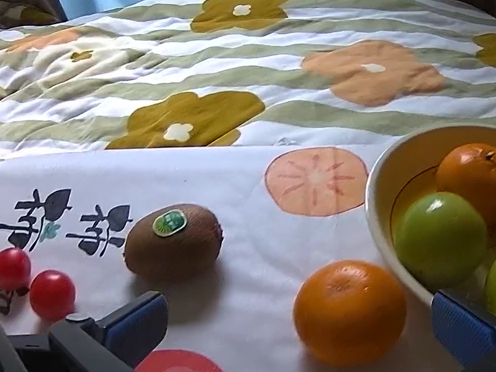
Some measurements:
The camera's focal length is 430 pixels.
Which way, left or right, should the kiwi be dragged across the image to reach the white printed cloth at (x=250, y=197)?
right
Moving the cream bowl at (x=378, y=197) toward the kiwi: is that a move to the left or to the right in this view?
left
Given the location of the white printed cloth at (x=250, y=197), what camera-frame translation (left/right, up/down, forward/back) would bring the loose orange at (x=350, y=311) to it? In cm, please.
left: 6.1; up: 5.5; forward: 12.0
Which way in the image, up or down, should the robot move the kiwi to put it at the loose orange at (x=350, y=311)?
down
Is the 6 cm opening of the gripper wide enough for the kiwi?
Yes.
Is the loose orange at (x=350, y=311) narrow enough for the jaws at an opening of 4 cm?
No.
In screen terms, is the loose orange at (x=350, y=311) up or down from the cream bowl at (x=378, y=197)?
down
